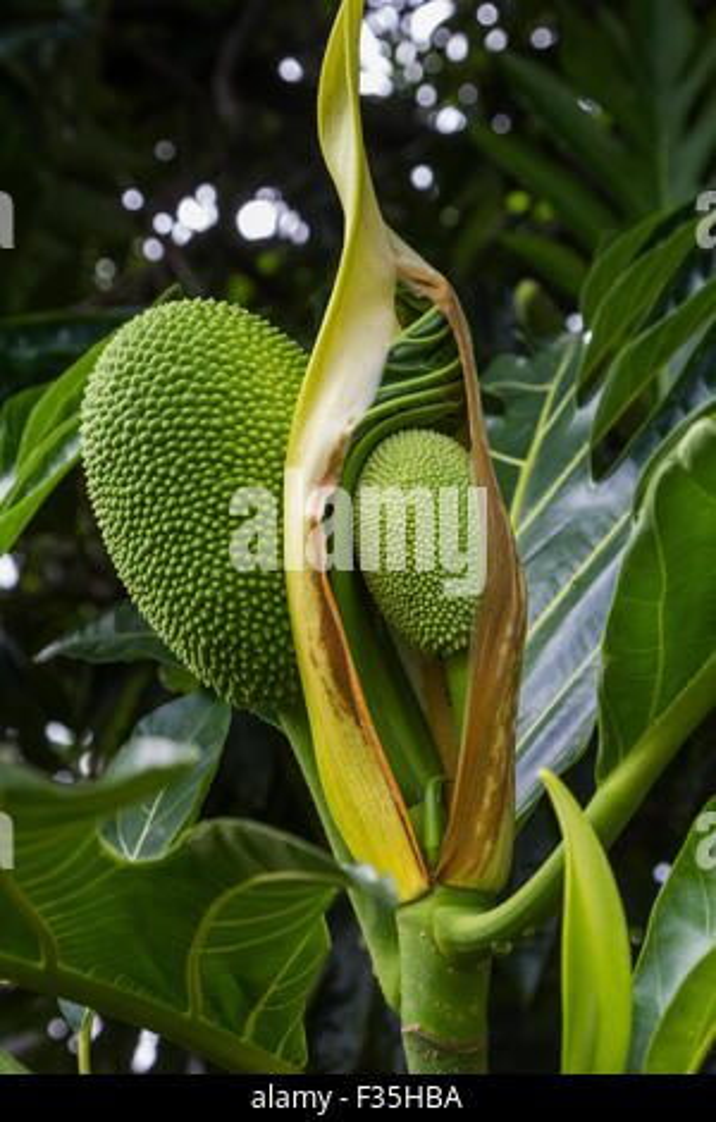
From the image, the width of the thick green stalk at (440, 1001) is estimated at 2.6 cm.
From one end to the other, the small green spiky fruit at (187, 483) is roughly 12.5 cm.
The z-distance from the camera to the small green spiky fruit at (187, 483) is 61.8 cm.
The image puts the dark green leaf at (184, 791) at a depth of 70.1 cm.
